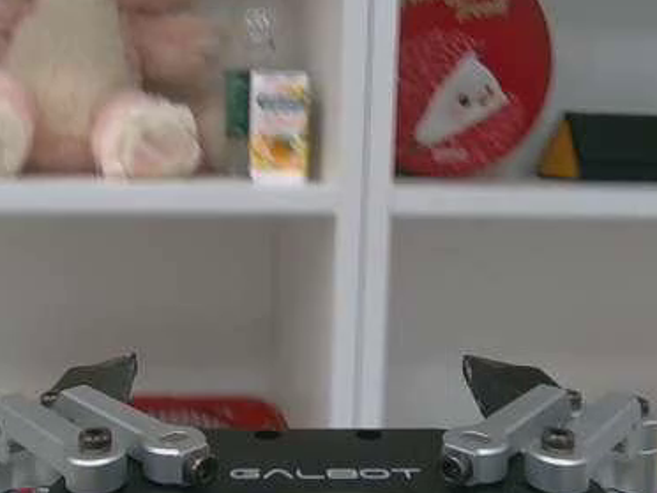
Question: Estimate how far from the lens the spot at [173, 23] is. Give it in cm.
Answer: It's about 56.5 cm away.

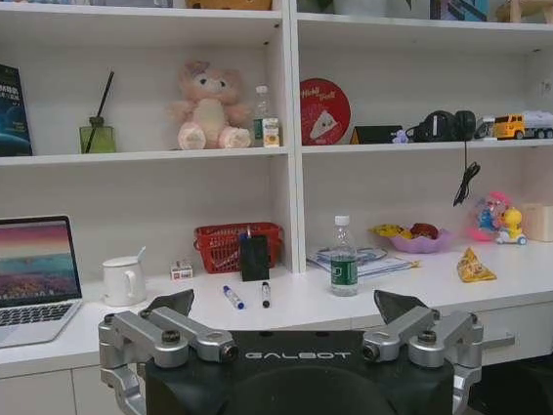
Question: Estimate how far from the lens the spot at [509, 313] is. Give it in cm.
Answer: It's about 82.5 cm away.

